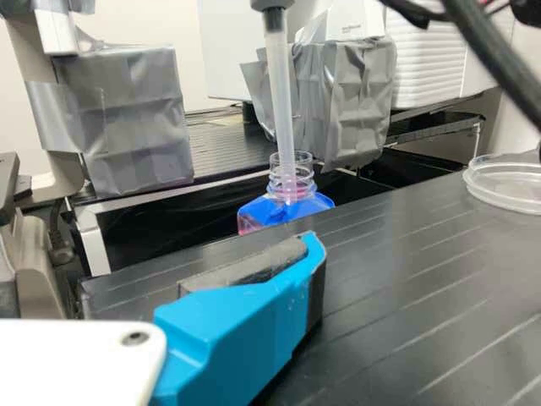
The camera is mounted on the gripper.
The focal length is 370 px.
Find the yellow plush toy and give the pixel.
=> No yellow plush toy in view.
how far is it the small bottle at x=286, y=203 to point x=2, y=189
Measure in cm.
=> 21.0 cm.
